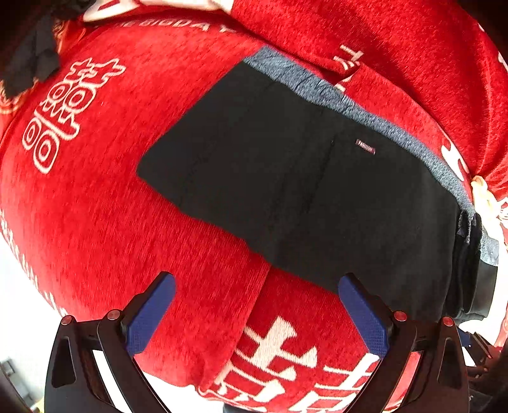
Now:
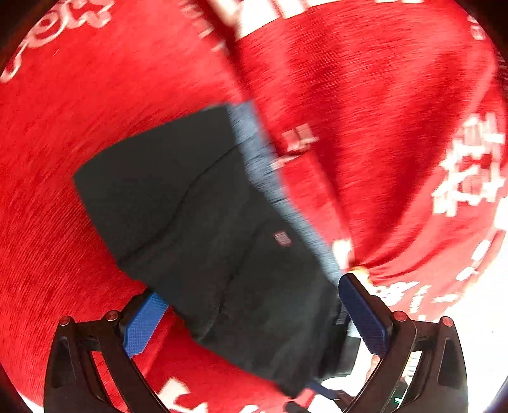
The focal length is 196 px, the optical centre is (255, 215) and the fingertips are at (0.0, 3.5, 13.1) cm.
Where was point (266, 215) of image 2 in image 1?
[338, 126]
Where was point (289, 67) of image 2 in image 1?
[286, 7]
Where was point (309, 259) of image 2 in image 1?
[408, 161]
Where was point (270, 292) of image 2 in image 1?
[366, 205]
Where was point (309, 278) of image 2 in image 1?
[414, 182]
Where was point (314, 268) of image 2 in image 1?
[420, 171]
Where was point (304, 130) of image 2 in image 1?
[346, 50]
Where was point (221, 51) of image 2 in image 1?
[228, 31]
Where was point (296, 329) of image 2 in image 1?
[412, 248]
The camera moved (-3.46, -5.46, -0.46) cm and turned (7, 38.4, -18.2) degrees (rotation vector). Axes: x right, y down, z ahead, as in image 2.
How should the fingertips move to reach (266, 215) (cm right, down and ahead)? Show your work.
In image 1: (338, 126)
Lens distortion: too large to triangulate
Depth: about 20.3 cm
Right of the camera = (x - centre x) * depth / focal length = (266 - 255) * 20.3 / 196 = 1.1 cm
Down from the camera = (y - centre y) * depth / focal length = (215 - 215) * 20.3 / 196 = 0.0 cm
From the fingertips = (right, down, depth) - fingertips = (1.1, 0.0, 20.3) - (0.0, 3.5, 13.1) = (1.1, -3.5, 7.2) cm
Between the fingers? no
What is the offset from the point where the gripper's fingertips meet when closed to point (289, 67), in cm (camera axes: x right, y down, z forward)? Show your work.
In image 1: (286, 7)
Lens distortion: too large to triangulate
Depth: about 19.8 cm
Right of the camera: about 4.5 cm
Down from the camera: about -19.3 cm
From the fingertips = (right, down, depth) - fingertips = (4.5, -19.3, 19.8) - (0.0, 3.5, 13.1) = (4.5, -22.8, 6.7) cm
Between the fingers? no
